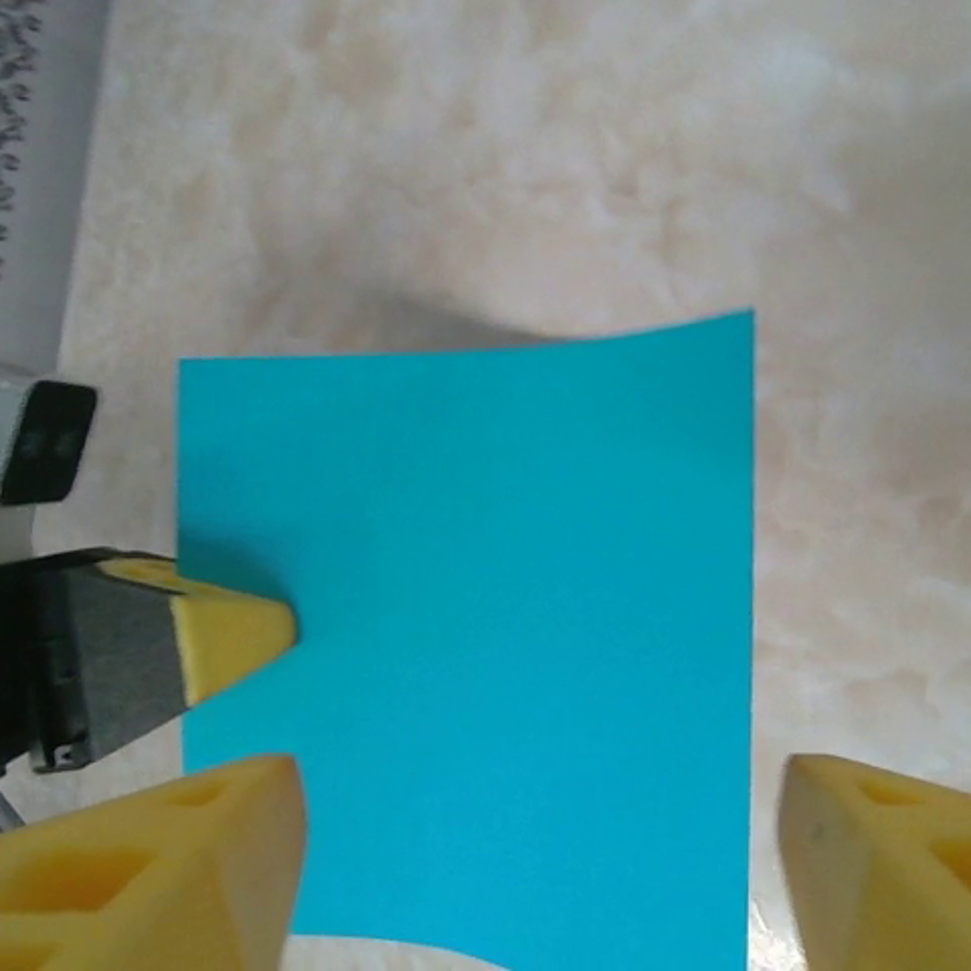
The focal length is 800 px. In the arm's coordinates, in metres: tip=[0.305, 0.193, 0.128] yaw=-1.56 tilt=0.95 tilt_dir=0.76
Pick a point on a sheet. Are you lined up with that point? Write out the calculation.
Sheet: pixel (478, 628)
Where the gripper would land if lowered straight down: (903, 722)
Gap right in the image ≈ -0.122 m
Gap up in the image ≈ 0.023 m
Image right, in the arm's axes = (cos(yaw), sin(yaw)) = (cos(-1.56), sin(-1.56)) = (0.011, -1.000)
Image up, in the arm's axes = (-sin(yaw), cos(yaw)) = (1.000, 0.011)
Move = gap right × image right + gap up × image up = -0.122 × (0.011, -1.000) + 0.023 × (1.000, 0.011) = (0.022, 0.122) m
Goal = tip + move = (0.305, 0.193) + (0.022, 0.122) = (0.327, 0.315) m
Distance to move = √(0.022² + 0.122²) = 0.124 m
Lined up (within 0.02 m)? 0.124 ≥ 0.02, so no
